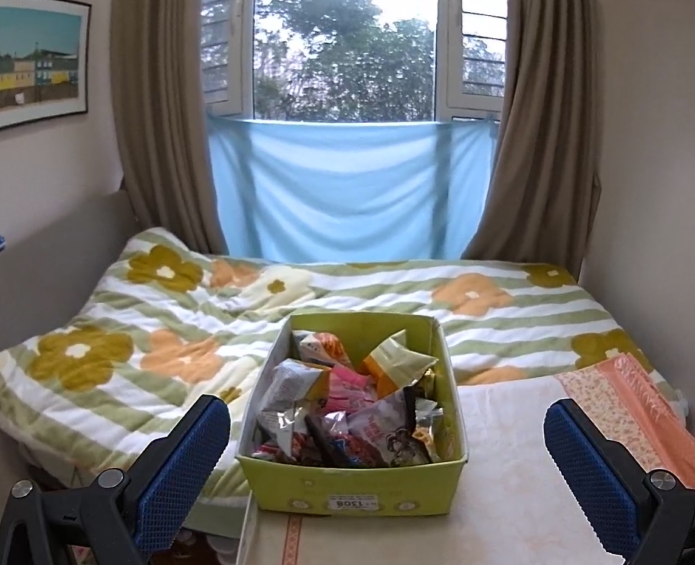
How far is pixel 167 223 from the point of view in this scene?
5.106 feet

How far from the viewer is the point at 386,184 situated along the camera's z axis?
1673 mm

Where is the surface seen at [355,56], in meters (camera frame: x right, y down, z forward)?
(0.014, -1.007, 1.462)

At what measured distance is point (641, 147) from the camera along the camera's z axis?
99.3 cm

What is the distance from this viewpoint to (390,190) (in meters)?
1.683

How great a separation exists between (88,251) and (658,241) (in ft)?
6.738

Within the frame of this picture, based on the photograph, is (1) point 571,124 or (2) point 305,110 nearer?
(1) point 571,124

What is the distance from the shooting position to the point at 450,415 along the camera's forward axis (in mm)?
440

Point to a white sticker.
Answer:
[350, 503]

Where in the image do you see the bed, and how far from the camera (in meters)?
(147, 322), 1.025 meters

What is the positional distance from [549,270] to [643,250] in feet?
1.421

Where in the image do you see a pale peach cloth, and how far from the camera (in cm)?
[517,469], 43.9 cm

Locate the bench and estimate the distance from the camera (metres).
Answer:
[510, 528], 0.357 metres

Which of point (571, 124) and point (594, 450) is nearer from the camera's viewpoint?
point (594, 450)

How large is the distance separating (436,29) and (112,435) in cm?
187.7

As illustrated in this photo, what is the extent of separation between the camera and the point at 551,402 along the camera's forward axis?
21.82 inches

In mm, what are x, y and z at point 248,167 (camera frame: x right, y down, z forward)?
(-466, -528, 1646)

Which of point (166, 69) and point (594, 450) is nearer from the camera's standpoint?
point (594, 450)

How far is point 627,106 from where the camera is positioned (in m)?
1.029

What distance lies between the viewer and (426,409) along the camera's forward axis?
0.490 m

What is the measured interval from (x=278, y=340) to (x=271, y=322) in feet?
2.095
